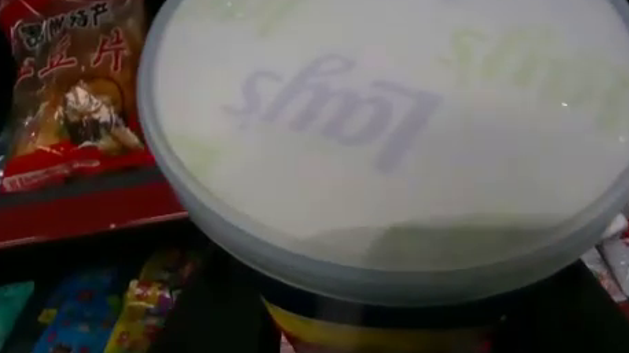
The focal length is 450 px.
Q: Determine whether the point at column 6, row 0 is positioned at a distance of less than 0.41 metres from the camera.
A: nope
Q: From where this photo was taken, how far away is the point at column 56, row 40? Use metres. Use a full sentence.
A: The camera sees the point at column 56, row 40 at a depth of 0.495 metres.
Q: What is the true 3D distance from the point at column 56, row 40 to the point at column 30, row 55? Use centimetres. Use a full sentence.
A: The point at column 30, row 55 lies at a distance from the point at column 56, row 40 of about 3.9 centimetres.
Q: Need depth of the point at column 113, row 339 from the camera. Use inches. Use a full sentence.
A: From the viewpoint of this photo, the point at column 113, row 339 is 30.7 inches away.
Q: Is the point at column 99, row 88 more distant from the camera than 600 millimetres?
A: nope
